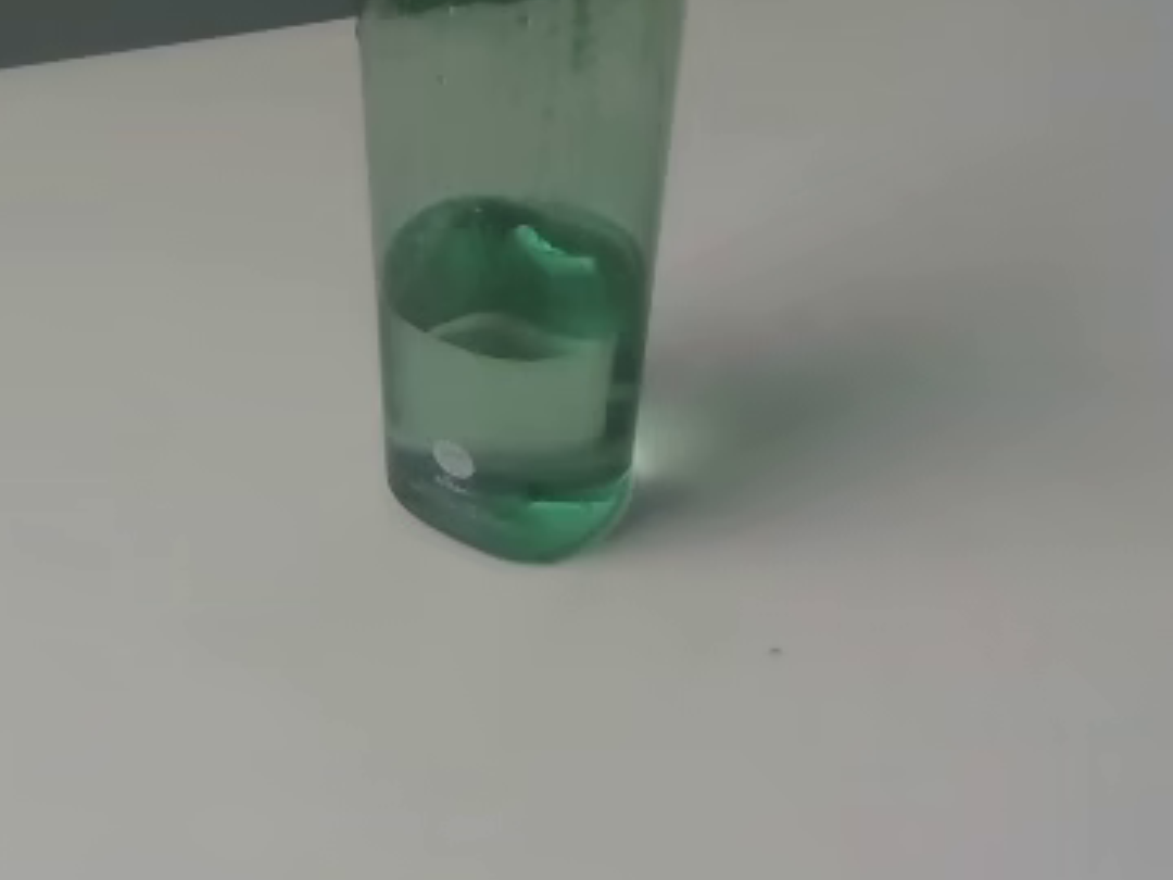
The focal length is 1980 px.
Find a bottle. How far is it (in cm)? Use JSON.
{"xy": [519, 30], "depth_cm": 40.2}
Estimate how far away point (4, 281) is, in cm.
59.9
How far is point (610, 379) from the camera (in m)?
0.472
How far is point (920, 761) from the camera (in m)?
0.456
